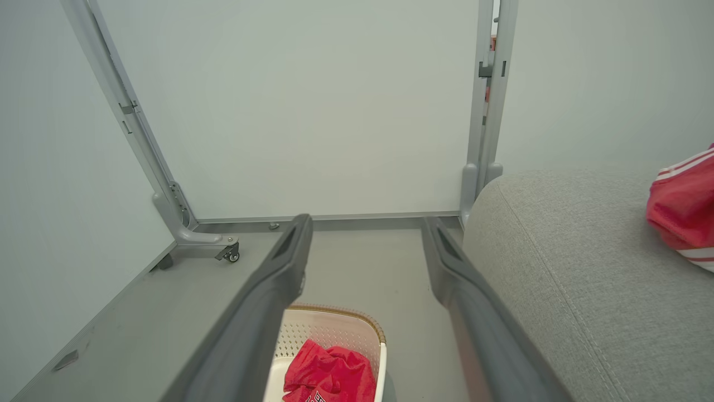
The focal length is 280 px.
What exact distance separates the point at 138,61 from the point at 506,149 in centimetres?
101.8

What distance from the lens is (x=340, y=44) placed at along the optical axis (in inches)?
25.77

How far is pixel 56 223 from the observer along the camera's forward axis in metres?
0.551

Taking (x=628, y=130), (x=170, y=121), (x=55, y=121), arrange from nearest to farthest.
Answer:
(x=55, y=121)
(x=628, y=130)
(x=170, y=121)

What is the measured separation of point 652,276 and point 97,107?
3.346 feet

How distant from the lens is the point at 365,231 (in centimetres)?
92.7

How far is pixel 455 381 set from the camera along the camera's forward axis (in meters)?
0.495

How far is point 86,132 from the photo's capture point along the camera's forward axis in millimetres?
607

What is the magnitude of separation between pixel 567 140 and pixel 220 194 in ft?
3.377

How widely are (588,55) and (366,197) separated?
64.1 centimetres

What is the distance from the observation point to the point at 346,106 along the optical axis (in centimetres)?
72.4

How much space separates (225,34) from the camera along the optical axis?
0.666 metres

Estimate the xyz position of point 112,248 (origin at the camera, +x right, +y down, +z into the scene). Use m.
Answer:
(-0.617, 0.122, 0.668)

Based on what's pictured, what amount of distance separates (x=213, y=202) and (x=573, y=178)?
38.18 inches

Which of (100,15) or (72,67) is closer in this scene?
(72,67)

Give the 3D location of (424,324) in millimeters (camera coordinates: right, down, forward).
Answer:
(149, 275, 604)

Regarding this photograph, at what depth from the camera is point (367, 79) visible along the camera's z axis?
686 millimetres

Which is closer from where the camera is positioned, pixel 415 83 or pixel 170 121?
pixel 415 83

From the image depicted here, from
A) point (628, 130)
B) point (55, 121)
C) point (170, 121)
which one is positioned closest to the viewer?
point (55, 121)

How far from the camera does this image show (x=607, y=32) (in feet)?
1.857

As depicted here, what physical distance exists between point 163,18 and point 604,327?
3.255ft

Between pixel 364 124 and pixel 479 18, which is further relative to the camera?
pixel 364 124

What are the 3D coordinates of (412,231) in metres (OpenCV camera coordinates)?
(0.182, 0.104, 0.897)
